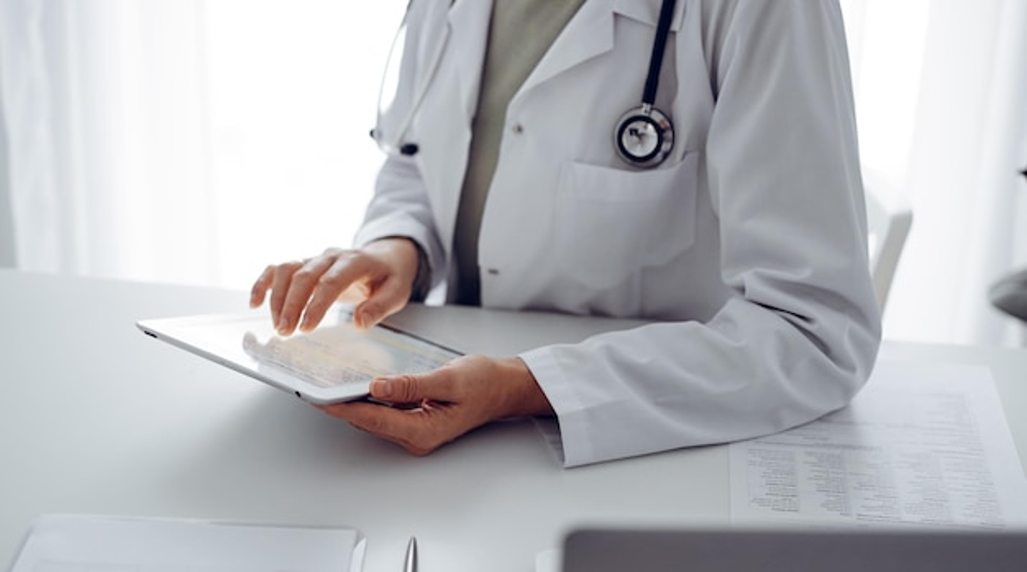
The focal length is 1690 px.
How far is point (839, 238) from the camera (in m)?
1.145
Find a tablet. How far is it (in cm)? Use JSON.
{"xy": [301, 354], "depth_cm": 116.2}
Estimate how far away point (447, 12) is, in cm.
142.4
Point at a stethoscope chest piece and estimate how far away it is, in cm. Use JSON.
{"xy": [643, 136], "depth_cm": 125.8}
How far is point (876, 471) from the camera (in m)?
1.092
